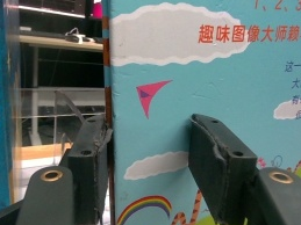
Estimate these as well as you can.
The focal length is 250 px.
> Verify: the spot at pixel 85,190 has smaller depth from the camera than the spot at pixel 292,13. Yes or no?
Yes.
> What is the distance between the camera and the cover near 229,69?
0.100 meters.
> Camera-to-spot at pixel 155,223 range?
0.100 meters.
> What's the depth to the spot at pixel 287,178?
0.070 meters.
> Give the 3D distance separating the spot at pixel 155,223 and the cover near 229,69.
0.067 meters.
> Can you tell if the spot at pixel 43,85 is more than 1 meter away from the camera? Yes or no?
Yes.
> Depth check: which is nearer the camera, the spot at pixel 247,69 or the spot at pixel 222,200?
The spot at pixel 222,200.
